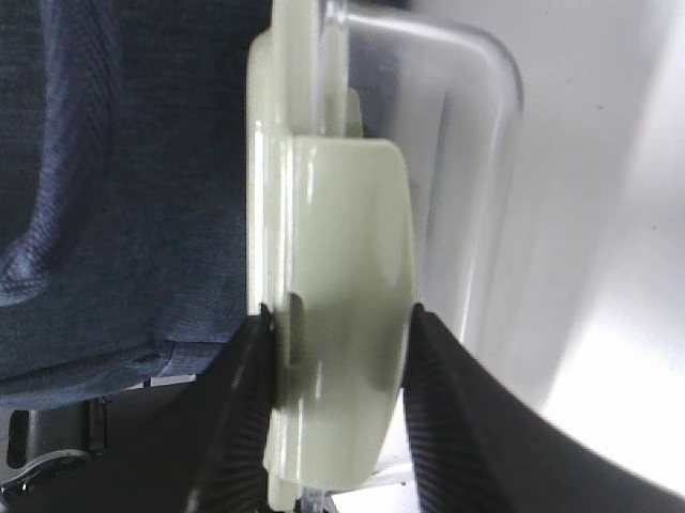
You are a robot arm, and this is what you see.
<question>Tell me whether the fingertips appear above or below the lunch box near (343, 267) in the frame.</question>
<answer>Below</answer>
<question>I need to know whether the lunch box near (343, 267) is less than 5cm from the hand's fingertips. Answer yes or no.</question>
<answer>Yes</answer>
